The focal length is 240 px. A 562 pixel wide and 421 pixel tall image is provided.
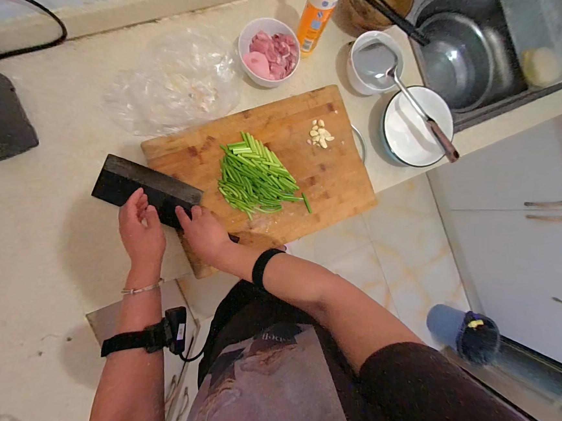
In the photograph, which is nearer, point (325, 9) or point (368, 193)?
point (325, 9)

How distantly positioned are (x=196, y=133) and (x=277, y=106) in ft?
0.640

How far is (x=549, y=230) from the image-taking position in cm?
101.5

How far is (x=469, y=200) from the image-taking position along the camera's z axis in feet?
4.427

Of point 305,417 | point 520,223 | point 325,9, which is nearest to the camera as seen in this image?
point 305,417

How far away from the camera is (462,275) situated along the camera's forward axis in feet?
5.036

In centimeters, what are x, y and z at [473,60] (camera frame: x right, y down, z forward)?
(63.3, -49.4, 77.9)

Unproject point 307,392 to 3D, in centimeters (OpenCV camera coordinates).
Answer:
(2.3, 16.1, 20.9)

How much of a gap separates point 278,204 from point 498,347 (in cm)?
154.6

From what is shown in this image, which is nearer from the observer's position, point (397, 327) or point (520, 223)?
point (397, 327)

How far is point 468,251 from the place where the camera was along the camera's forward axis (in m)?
1.452

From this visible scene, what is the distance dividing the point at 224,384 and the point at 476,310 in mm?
1852

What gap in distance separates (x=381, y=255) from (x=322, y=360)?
1.619 metres

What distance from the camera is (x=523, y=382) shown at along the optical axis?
1116 millimetres

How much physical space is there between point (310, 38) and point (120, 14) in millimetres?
394

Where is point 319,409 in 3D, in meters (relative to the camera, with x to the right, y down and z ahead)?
(0.031, 0.162, 0.193)

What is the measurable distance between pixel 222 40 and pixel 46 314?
686 mm

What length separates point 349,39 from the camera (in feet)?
1.945

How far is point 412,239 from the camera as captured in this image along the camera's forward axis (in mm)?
1564

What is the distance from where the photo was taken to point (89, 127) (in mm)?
491

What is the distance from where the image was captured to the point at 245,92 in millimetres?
544

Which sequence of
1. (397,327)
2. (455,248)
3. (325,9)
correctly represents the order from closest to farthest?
1. (397,327)
2. (325,9)
3. (455,248)
